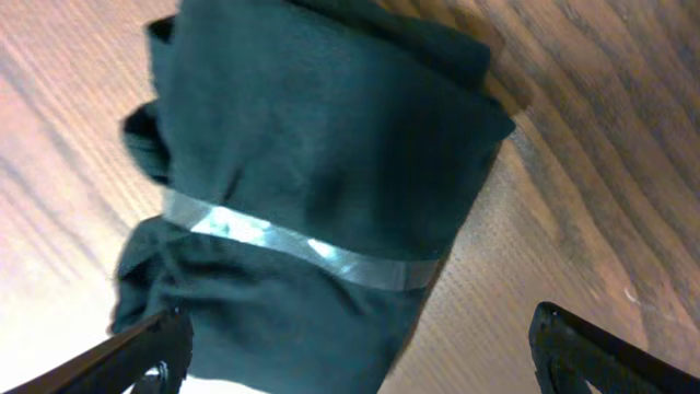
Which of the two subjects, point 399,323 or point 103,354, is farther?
point 399,323

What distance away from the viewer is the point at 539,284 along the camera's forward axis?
15.7 cm

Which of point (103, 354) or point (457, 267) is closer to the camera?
point (103, 354)

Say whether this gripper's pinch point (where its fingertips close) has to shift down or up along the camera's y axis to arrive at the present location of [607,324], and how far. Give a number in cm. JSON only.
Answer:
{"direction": "down", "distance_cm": 2.1}

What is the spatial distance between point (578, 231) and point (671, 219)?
0.032 m

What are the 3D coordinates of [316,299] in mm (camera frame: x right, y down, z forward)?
(-15, 41, 142)

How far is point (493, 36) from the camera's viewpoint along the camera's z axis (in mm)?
141

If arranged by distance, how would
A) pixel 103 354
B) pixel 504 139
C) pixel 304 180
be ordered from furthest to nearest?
1. pixel 504 139
2. pixel 304 180
3. pixel 103 354

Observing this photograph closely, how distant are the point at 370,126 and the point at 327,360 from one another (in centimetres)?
9.9

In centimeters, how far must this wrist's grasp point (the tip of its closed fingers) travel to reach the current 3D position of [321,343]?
5.9

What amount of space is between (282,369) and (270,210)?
7.1cm

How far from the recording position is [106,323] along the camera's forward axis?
0.249 meters

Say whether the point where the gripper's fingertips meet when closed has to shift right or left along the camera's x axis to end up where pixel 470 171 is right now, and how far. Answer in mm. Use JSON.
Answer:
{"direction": "right", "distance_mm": 46}

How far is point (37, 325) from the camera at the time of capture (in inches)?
10.75

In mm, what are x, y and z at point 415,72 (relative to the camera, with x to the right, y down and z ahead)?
(21, -42, 119)

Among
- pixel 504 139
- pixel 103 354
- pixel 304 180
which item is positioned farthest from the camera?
pixel 504 139

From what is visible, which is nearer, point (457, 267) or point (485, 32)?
point (485, 32)

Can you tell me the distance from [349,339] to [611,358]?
0.322 feet

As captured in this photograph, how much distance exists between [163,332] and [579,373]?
0.094 meters

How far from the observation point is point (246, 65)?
122mm

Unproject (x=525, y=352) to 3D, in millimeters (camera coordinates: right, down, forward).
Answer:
(81, 73, 166)

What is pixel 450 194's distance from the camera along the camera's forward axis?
0.441ft

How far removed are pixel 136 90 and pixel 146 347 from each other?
0.169 metres

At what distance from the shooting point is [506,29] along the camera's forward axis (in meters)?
0.139

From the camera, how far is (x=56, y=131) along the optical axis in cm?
22.0

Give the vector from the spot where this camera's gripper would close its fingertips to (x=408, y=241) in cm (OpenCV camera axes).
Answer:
(2.2, -1.7, 3.8)

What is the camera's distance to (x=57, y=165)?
0.227 meters
